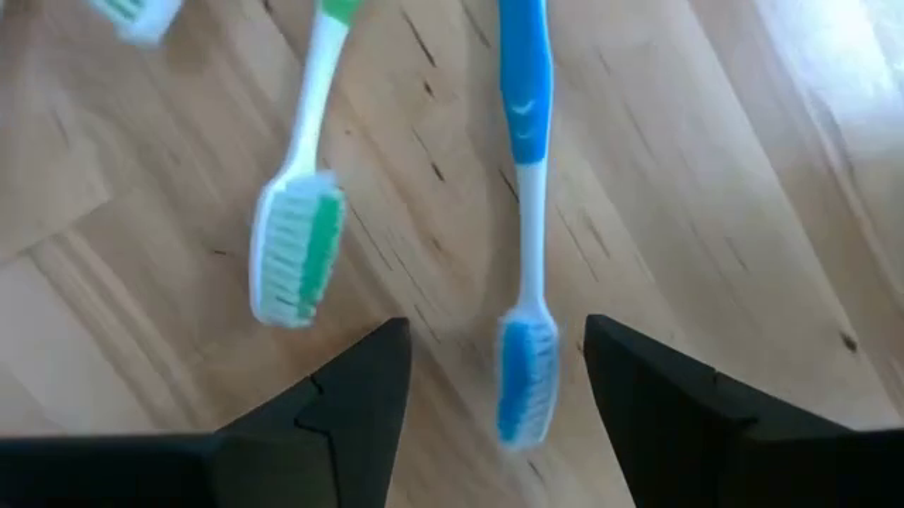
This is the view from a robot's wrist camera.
Gripper's trailing side when heading for the green toothbrush seen at [301, 212], camera view: right or left? right
Which way, right or left, should a helper shove the green toothbrush seen at [301, 212], as seen by the camera, so the gap between it and the gripper shrinks? right
